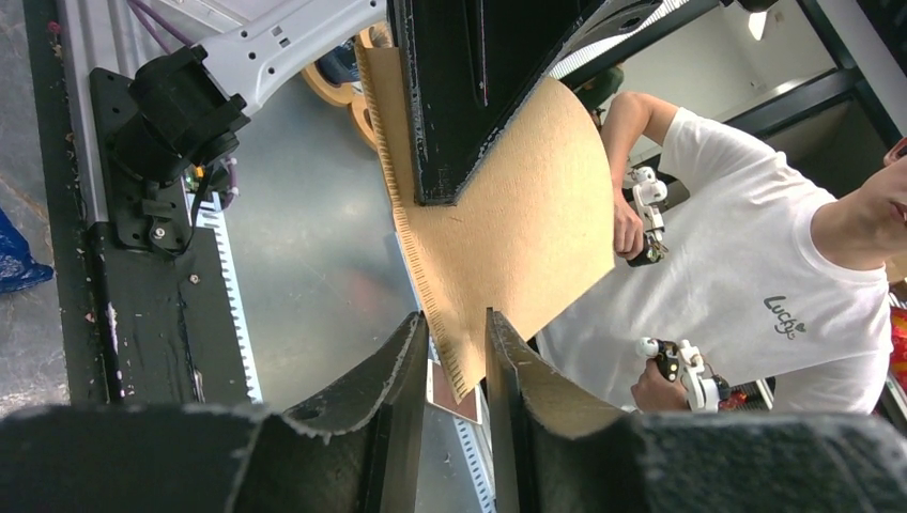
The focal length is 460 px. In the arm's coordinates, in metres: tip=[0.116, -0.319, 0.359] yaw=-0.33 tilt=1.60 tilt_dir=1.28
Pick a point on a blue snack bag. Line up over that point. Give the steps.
Blue snack bag: at (24, 273)
Spot straight below the gripper: (452, 316)
Error right in the picture ≈ -0.089 m
Error up in the picture ≈ 0.128 m
Picture right, in the arm's axes = (cos(yaw), sin(yaw)) = (cos(-0.33), sin(-0.33)) = (0.946, -0.324)
Picture up, in the arm's axes = (-sin(yaw), cos(yaw)) = (0.324, 0.946)
Move = error right · picture right + error up · picture up = -0.089 · (0.946, -0.324) + 0.128 · (0.324, 0.946) = (-0.043, 0.150) m
New position = tip + move = (0.116, -0.319) + (-0.043, 0.150) = (0.073, -0.169) m
Distance to move = √((-0.043)² + 0.150²) = 0.156 m
Already lined up (within 0.02 m)? 0.156 ≥ 0.02, so no
